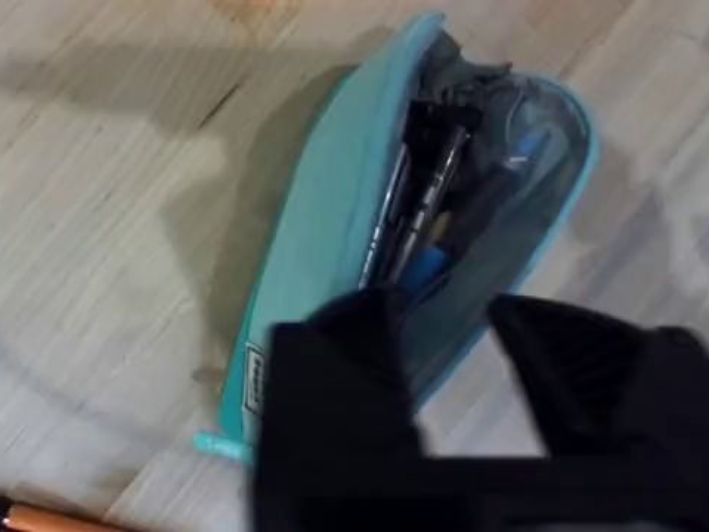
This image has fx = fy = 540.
Of the point at (x=148, y=178) and the point at (x=653, y=65), the more remote from the camera is the point at (x=653, y=65).
Checking the point at (x=149, y=164) against the point at (x=646, y=306), the one with less depth is the point at (x=149, y=164).
The black pen at (x=433, y=192) has a depth from the camera of 254 millimeters.
From the look of it, the point at (x=64, y=421) is 260 millimeters from the camera.
